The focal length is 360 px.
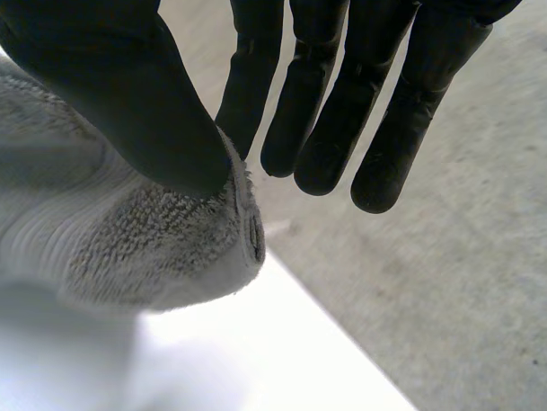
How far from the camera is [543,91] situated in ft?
1.754

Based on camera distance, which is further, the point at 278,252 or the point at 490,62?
the point at 278,252

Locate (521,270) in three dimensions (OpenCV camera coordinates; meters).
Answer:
(0.393, 0.103, 0.566)

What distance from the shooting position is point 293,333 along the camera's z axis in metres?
0.591

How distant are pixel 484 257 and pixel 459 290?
0.070 metres

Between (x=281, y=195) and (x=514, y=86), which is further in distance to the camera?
(x=281, y=195)

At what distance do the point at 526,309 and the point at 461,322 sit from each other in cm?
9.8

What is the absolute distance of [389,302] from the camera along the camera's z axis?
0.654 metres

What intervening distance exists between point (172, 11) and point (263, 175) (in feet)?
1.438

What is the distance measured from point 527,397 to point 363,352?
10.25 inches

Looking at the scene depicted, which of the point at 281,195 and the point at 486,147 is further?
the point at 281,195

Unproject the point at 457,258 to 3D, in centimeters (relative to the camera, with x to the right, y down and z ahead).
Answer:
(31.1, 9.0, 60.2)

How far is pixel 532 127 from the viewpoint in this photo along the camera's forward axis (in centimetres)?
54.4

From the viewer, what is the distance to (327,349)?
600 millimetres

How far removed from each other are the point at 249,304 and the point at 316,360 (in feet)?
0.451

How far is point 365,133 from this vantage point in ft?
2.110

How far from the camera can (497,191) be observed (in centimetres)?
57.0

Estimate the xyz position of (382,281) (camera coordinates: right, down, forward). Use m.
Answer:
(0.200, 0.141, 0.656)

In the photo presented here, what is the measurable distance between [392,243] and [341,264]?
4.06 inches

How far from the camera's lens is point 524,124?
0.548 m

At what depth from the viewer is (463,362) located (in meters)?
0.612
